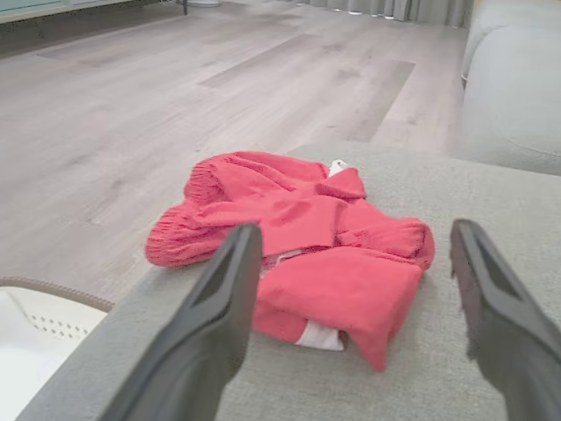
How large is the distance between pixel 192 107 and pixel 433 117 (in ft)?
2.83

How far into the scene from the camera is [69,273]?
93.4cm

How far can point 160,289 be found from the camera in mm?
354

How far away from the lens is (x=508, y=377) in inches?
2.89

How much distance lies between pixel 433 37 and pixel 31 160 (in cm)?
263.1

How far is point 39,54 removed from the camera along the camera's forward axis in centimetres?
211.9

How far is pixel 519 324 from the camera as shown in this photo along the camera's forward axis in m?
0.07

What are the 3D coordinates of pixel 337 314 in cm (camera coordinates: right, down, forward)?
(3.0, 5.5, 25.5)

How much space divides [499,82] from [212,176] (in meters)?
0.76

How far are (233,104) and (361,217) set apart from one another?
1.47 meters

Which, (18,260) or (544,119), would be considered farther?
(18,260)

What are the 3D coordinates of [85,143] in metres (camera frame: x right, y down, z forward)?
(-0.527, -0.185, 1.401)

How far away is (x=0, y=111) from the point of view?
1571 millimetres

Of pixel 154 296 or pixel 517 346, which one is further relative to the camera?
pixel 154 296

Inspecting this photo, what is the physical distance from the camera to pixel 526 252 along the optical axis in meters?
0.35

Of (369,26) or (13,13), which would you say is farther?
(369,26)

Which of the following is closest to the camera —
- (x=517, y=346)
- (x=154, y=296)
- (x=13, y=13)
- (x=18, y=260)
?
(x=517, y=346)

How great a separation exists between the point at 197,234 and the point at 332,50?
7.696 feet

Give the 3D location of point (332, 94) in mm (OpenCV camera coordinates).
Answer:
(206, -459, 1883)

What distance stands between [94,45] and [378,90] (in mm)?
1309

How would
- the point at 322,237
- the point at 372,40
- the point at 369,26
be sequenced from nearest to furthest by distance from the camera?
the point at 322,237, the point at 372,40, the point at 369,26

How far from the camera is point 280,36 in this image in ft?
8.95

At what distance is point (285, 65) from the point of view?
2206 mm
